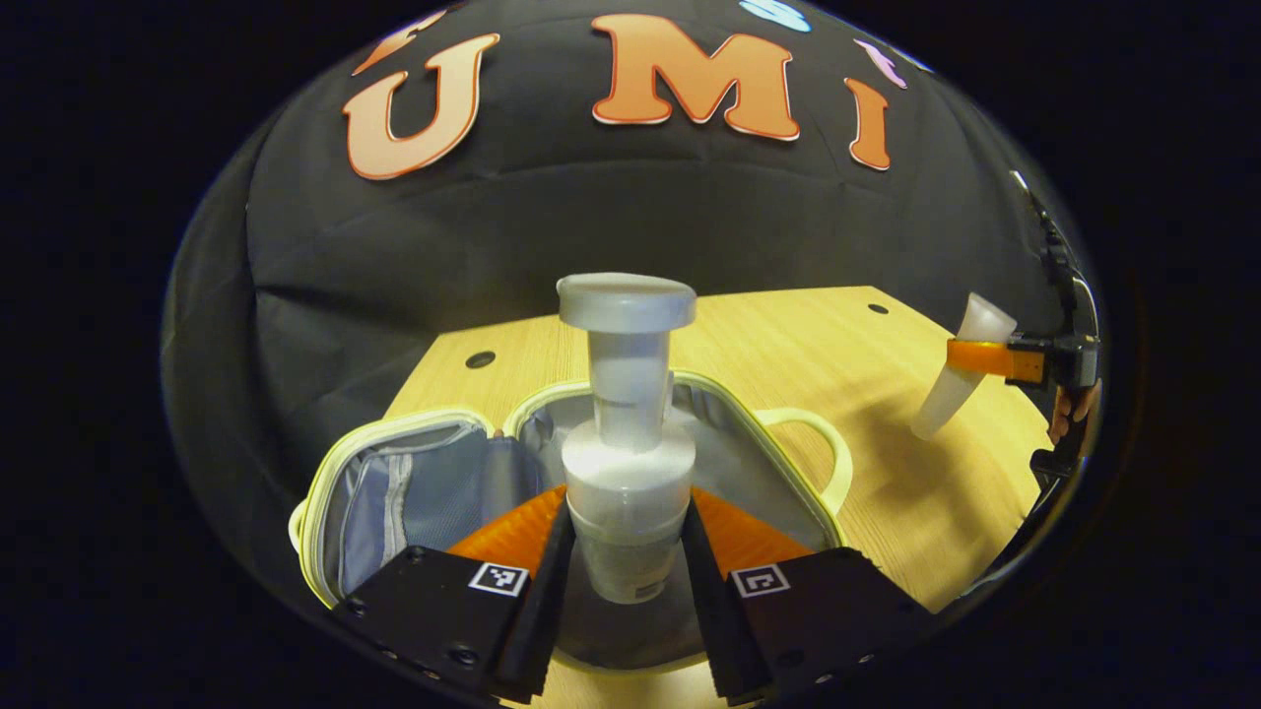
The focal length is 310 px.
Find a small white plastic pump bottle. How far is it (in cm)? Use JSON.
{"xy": [628, 451], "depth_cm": 9.7}
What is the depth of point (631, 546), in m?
0.100
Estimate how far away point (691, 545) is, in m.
0.096
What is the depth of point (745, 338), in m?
0.552
